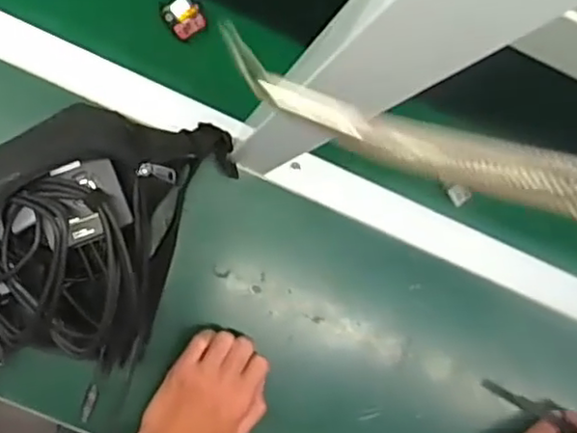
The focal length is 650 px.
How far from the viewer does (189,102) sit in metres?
0.624

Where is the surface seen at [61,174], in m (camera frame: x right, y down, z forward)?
(-0.184, -0.035, 0.509)

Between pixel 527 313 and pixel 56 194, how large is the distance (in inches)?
20.28

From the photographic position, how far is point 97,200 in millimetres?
479

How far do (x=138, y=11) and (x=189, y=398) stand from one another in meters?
0.373

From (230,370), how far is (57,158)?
9.56 inches

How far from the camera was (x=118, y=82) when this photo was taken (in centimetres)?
61.9

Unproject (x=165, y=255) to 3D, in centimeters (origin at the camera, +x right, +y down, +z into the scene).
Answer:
(-11.9, 3.7, 61.4)

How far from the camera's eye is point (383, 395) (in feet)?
2.197

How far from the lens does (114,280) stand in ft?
1.614

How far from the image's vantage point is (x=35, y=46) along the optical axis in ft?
1.981

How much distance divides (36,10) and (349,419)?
0.517 meters

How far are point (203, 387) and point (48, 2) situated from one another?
1.308ft

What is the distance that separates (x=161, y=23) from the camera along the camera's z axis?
0.628 m

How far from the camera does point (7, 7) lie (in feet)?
1.997

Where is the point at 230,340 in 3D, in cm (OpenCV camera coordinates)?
(-5.4, 11.4, 59.0)

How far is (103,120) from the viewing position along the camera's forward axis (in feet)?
1.808

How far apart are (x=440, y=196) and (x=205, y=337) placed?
10.98 inches
